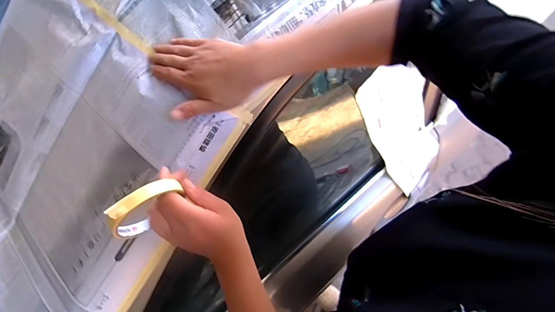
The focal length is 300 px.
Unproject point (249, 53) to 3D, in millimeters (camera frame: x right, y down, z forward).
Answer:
(-32, -120, 357)

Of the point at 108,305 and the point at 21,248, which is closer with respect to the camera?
the point at 108,305

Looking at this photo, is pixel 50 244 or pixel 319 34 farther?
pixel 50 244

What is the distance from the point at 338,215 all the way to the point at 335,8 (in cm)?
60.5

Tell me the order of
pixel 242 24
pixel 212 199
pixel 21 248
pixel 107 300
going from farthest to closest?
pixel 21 248 > pixel 107 300 > pixel 242 24 > pixel 212 199

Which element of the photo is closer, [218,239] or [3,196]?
[218,239]

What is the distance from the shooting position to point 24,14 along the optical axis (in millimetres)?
532

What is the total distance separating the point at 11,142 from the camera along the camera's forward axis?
0.511 metres

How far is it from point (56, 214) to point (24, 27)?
1.090 ft

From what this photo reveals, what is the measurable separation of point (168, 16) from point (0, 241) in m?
0.474

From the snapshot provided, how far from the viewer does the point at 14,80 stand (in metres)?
0.519

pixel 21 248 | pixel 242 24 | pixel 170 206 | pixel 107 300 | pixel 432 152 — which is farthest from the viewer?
pixel 432 152

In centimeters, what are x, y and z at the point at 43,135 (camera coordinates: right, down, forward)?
(-37.9, -3.3, 49.4)

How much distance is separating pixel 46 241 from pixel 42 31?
1.134 ft

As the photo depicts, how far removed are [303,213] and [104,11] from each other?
67.6 centimetres

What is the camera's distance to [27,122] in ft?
1.637

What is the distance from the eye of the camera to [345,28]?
33.7 cm

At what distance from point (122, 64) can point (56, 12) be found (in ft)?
0.599

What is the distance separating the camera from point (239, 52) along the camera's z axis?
14.15 inches

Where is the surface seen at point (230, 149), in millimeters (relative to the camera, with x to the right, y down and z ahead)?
(-68, -10, 443)

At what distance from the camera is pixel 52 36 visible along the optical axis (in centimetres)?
49.7

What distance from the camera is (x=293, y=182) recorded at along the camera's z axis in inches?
35.06

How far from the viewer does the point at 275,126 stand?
87.7 centimetres
